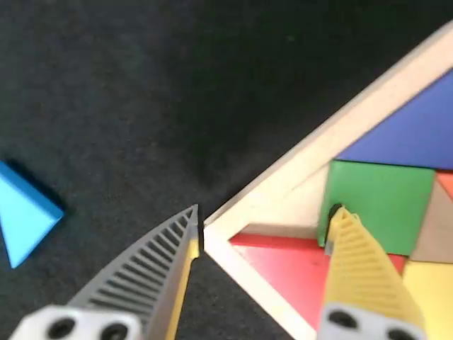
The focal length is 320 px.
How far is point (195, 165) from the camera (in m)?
0.14
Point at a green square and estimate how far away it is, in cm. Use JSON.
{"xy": [382, 201], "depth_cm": 13.2}
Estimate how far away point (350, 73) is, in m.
0.13
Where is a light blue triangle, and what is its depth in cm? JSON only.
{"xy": [25, 212], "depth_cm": 14.3}
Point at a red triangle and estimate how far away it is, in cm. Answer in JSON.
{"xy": [284, 262], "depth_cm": 14.2}
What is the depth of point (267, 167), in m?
0.14
